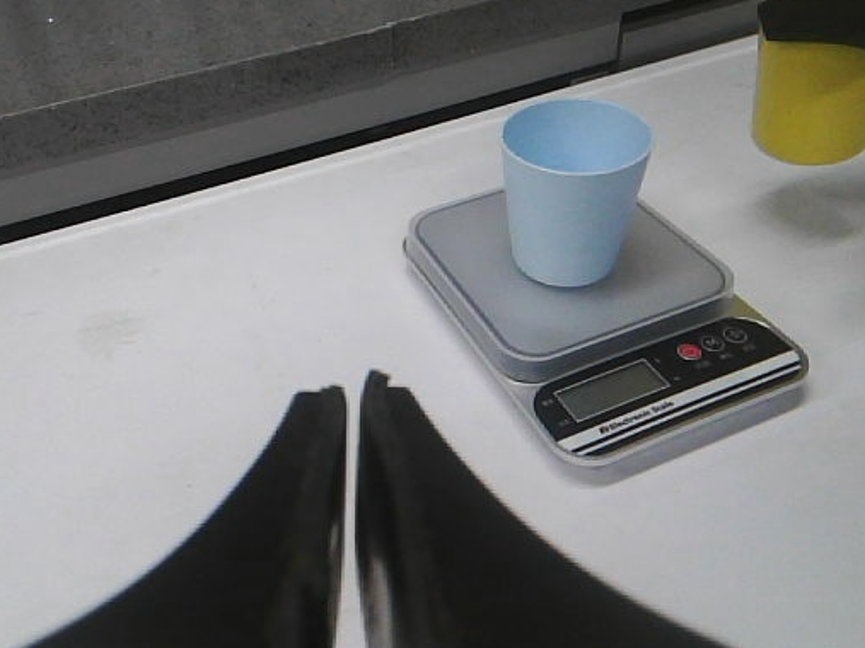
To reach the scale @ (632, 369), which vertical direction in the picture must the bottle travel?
down

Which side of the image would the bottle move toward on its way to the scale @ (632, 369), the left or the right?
left

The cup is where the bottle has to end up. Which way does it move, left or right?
left

